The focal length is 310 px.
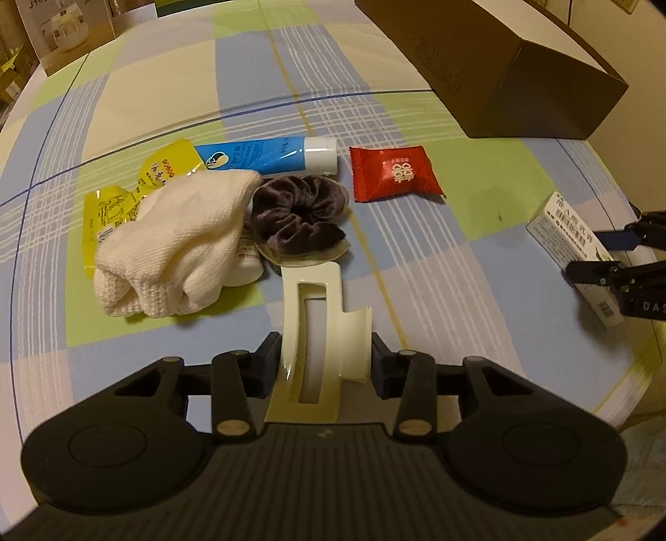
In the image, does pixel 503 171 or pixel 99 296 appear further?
pixel 503 171

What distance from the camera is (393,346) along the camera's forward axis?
17.5cm

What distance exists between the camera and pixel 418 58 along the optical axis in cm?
28.6

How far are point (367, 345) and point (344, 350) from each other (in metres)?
0.015

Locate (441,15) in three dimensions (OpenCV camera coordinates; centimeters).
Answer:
(11.4, -24.6, 21.8)

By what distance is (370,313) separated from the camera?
0.464 ft

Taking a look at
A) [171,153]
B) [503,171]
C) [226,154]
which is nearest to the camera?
[171,153]

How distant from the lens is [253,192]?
0.502ft

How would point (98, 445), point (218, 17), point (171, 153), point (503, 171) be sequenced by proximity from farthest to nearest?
point (218, 17), point (503, 171), point (171, 153), point (98, 445)

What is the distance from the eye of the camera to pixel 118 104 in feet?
0.806

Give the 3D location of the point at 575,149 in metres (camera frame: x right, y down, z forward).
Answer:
(0.318, -0.147, 0.281)

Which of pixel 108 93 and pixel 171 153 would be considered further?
pixel 108 93

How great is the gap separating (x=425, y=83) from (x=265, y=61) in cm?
17.6

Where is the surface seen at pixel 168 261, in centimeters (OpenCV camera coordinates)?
(-7.1, -0.1, 12.7)

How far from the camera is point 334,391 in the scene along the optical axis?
0.139 m

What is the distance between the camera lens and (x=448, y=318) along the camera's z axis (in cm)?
18.4

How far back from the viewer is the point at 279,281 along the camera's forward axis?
0.186 meters

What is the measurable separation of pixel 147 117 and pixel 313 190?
0.202 metres

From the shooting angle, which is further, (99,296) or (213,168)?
(213,168)

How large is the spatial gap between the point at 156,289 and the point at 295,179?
0.319ft

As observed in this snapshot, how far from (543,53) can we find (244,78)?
0.918 ft

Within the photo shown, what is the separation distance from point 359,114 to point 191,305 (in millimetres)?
212

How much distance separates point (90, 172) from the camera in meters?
0.211
